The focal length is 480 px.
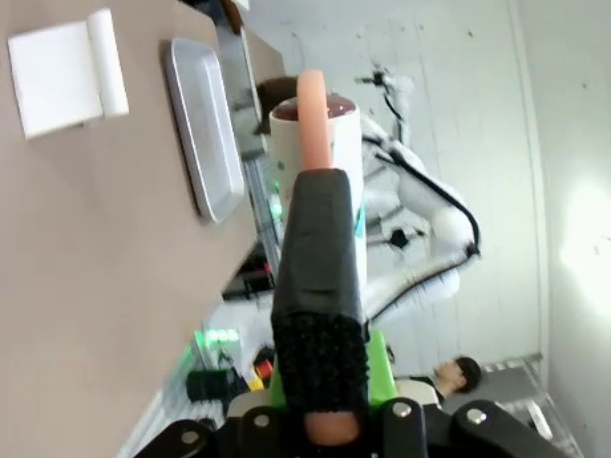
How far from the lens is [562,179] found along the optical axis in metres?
3.230

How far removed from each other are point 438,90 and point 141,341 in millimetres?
3555

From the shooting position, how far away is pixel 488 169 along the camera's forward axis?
3741mm

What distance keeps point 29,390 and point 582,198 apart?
338.0 centimetres

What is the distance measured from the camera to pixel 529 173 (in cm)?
369.2

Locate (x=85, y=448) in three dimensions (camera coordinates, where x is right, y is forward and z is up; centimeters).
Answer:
(-22.6, 42.0, -22.2)

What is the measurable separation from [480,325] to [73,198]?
4.144 m

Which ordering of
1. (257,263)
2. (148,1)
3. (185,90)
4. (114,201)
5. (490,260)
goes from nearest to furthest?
(114,201)
(148,1)
(185,90)
(257,263)
(490,260)

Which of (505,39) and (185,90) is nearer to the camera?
(185,90)

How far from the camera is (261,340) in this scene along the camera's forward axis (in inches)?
46.44

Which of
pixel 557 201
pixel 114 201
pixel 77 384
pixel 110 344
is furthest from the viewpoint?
pixel 557 201

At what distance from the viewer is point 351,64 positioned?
3.711m

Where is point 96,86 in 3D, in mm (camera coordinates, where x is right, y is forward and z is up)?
(-212, 440, 144)

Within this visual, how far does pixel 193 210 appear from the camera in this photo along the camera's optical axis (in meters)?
0.864

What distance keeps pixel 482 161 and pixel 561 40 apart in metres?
1.234

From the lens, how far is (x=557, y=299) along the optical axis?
3.624 metres

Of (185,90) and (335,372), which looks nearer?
(335,372)

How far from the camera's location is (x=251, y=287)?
8.141 ft

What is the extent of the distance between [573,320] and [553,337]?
0.508m

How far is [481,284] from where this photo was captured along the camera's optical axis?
3990 millimetres

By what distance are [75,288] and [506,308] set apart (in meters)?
4.150

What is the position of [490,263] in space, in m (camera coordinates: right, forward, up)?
(1.600, 3.929, -0.296)

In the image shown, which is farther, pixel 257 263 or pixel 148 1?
pixel 257 263
